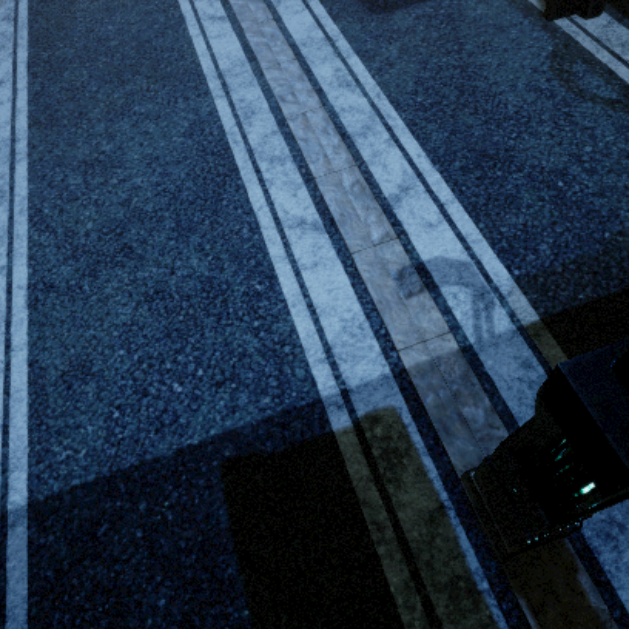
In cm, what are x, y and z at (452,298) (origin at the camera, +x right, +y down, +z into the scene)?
(140, -18, 505)

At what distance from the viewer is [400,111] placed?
6.47 m

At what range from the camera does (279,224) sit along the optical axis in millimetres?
5744

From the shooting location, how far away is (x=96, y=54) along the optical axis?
8014 millimetres

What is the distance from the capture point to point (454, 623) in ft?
12.2

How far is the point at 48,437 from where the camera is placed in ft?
15.6

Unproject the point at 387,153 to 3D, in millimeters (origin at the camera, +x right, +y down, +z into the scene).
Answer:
(914, -2037, 6121)

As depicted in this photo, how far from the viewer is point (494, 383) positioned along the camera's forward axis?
4.59 metres

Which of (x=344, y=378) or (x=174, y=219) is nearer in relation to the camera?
(x=344, y=378)

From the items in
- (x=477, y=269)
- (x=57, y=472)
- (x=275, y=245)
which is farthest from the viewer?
(x=275, y=245)

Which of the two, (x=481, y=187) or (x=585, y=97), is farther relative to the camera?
(x=585, y=97)

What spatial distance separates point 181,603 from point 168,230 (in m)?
3.87

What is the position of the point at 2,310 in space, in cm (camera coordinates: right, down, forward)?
(-359, -6, 557)

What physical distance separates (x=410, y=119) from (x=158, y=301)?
3966 millimetres

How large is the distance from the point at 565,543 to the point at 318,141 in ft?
16.5

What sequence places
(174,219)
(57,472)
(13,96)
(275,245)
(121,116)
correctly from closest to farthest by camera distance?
(57,472)
(275,245)
(174,219)
(121,116)
(13,96)

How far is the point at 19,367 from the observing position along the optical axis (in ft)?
17.0

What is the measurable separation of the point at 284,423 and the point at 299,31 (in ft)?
20.9

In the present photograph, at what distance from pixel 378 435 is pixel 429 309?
137 cm

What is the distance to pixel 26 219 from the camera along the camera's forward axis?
625cm

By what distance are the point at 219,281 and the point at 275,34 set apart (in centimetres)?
471

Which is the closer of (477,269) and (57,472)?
(57,472)

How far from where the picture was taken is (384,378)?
4.71 m
